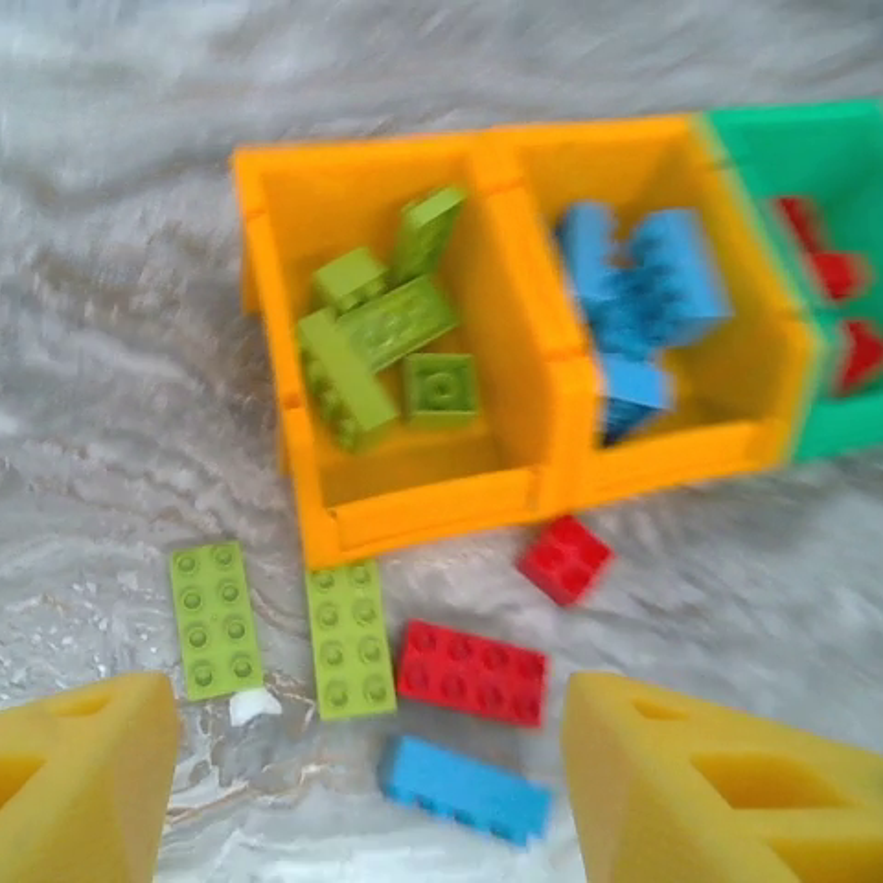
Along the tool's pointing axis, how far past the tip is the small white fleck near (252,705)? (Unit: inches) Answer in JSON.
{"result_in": 6.2}
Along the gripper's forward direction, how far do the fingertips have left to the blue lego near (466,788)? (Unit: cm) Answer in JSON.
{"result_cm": 12.4}
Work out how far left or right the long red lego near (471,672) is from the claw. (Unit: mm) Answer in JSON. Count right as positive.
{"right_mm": 45}
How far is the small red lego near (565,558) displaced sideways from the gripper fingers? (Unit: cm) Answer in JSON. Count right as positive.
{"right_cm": 9.1}
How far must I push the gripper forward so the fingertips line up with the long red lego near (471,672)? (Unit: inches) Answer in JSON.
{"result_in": 6.5}
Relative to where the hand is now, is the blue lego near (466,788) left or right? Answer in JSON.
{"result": "right"}
